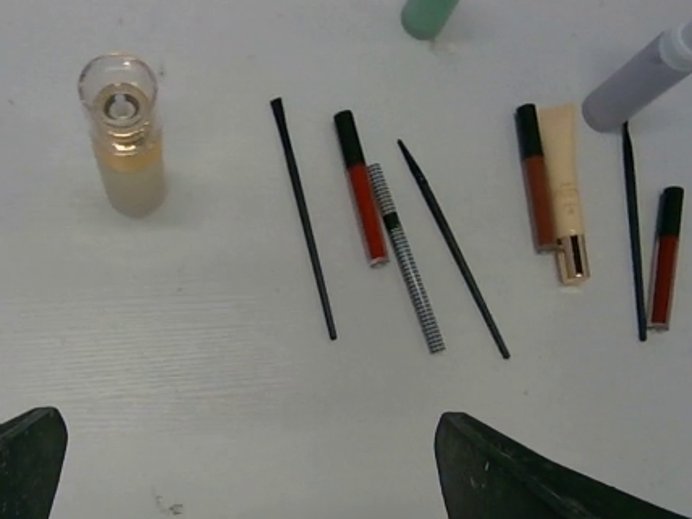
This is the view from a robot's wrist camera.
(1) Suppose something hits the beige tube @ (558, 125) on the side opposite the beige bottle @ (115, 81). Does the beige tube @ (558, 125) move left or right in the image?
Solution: left
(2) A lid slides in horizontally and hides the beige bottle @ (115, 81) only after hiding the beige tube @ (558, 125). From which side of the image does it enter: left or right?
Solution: right
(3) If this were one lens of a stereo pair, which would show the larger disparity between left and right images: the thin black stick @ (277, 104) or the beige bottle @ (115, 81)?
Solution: the beige bottle
